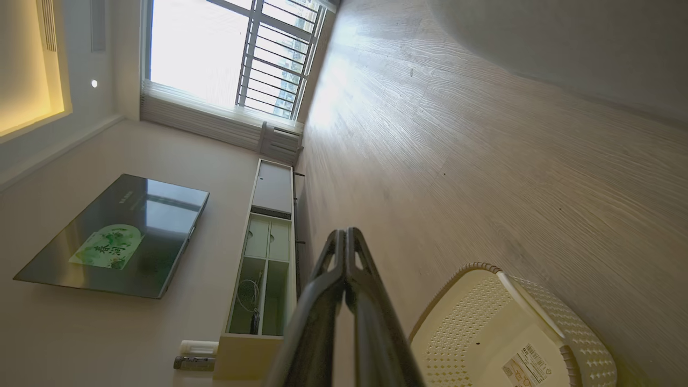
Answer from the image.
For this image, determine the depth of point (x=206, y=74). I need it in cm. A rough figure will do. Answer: approx. 371 cm
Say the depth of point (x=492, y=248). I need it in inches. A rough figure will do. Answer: approx. 22 in
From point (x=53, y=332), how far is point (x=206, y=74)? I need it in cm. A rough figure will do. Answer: approx. 343 cm
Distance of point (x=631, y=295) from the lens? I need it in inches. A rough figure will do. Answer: approx. 13 in
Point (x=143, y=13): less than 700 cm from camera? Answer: yes
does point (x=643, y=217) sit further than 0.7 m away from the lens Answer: no
